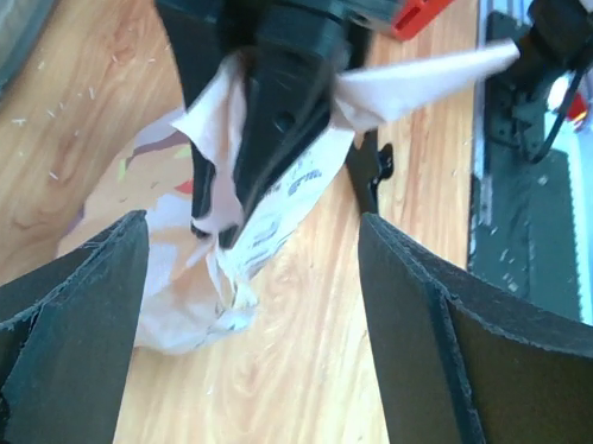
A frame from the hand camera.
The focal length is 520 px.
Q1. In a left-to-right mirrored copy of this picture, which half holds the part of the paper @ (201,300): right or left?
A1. right

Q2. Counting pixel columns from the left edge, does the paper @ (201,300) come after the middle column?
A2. no

